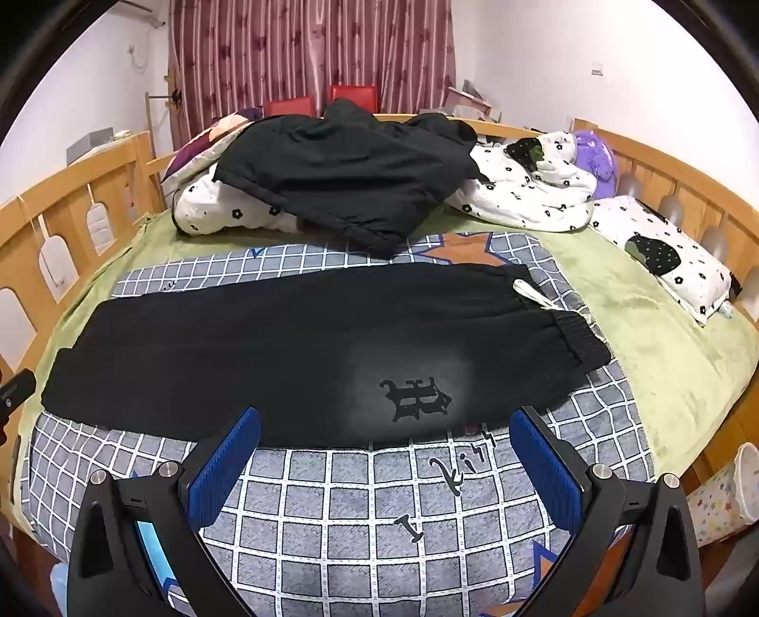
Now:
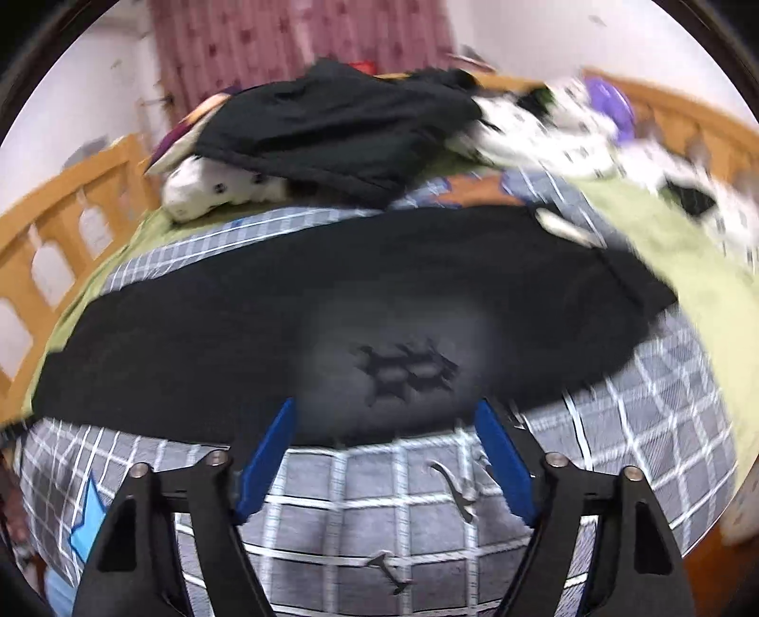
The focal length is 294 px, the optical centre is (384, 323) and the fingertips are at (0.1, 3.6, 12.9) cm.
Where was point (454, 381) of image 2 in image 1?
[446, 407]
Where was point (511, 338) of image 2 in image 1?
[484, 379]
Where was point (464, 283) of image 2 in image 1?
[452, 332]
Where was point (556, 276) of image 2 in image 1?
[519, 335]
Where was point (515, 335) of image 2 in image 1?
[486, 377]
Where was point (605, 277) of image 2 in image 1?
[555, 336]
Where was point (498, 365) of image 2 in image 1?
[474, 397]
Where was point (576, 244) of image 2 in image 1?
[539, 304]
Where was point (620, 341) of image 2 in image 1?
[560, 386]
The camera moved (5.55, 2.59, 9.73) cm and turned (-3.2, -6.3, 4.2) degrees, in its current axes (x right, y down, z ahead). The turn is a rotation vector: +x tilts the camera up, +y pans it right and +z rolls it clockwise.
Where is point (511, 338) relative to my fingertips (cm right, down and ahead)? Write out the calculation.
Same point in image 1: (484, 379)
Lens distortion: too large to triangulate
Estimated depth ≈ 20.2 cm
Right of the camera ≈ 9.4 cm
Down from the camera ≈ 1.1 cm
Offset = (right, down, depth) - fingertips = (9.4, 1.1, 20.2) - (0.1, 3.6, 12.9) = (9.3, -2.5, 7.3) cm
Would the fingertips close on that exact spot? no
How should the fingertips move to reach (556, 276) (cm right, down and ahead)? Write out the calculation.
Same point in image 1: (519, 335)
Lens distortion: too large to triangulate
Estimated depth ≈ 22.7 cm
Right of the camera ≈ 15.4 cm
Down from the camera ≈ -4.2 cm
Offset = (right, down, depth) - fingertips = (15.4, -4.2, 22.7) - (0.1, 3.6, 12.9) = (15.3, -7.8, 9.8) cm
Would the fingertips close on that exact spot? no
